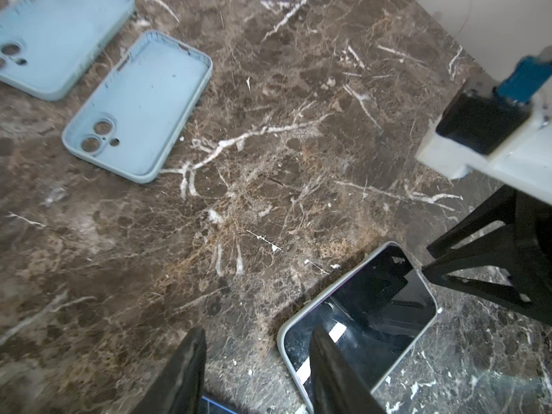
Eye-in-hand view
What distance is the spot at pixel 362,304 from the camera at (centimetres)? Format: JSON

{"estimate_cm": 20.6}

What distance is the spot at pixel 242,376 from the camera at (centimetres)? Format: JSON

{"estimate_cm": 16.7}

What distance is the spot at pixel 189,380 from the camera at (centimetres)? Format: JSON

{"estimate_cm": 7.0}

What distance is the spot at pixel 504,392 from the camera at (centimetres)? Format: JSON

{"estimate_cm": 23.4}

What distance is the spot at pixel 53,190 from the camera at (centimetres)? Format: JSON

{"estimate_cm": 16.3}

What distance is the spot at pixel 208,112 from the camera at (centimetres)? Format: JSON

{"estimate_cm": 22.9}

